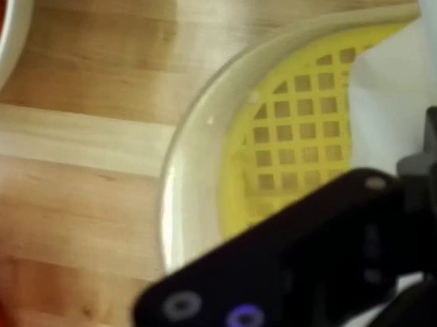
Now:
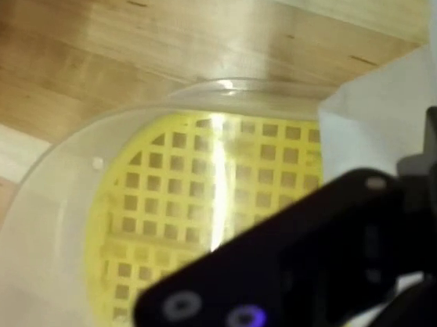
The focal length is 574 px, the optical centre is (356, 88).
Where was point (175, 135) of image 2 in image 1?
[298, 79]
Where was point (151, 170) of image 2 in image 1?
[279, 120]
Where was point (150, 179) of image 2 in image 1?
[280, 130]
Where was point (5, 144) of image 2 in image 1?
[108, 136]
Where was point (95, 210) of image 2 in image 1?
[226, 175]
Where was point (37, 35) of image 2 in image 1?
[122, 17]
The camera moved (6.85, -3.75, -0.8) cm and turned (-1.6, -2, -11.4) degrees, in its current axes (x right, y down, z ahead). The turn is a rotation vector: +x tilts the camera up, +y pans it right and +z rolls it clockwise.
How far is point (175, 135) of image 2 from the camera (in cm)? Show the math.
In image 1: (298, 79)
Lens distortion: small
Corrected for the turn = (298, 79) rotated by (1.6, 2, 11.4) degrees = (322, 54)
Parallax in x = 322 − 175 = 147 px
Pixels from centre = 322 − 356 = -34 px
Depth = (focal length × move right − pixels from centre × move ahead) ÷ parallax = (574 × 6.85 − (-34) × (-0.8)) ÷ 147 = (3931.9 − 27.2) ÷ 147 = 3904.7 ÷ 147 = 26.6 cm
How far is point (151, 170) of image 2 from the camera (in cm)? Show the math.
In image 1: (279, 120)
Lens distortion: small
Corrected for the turn = (279, 120) rotated by (1.6, 2, 11.4) degrees = (296, 90)
Parallax in x = 296 − 151 = 145 px
Pixels from centre = 296 − 356 = -60 px
Depth = (focal length × move right − pixels from centre × move ahead) ÷ parallax = (574 × 6.85 − (-60) × (-0.8)) ÷ 145 = (3931.9 − 48) ÷ 145 = 3883.9 ÷ 145 = 26.8 cm
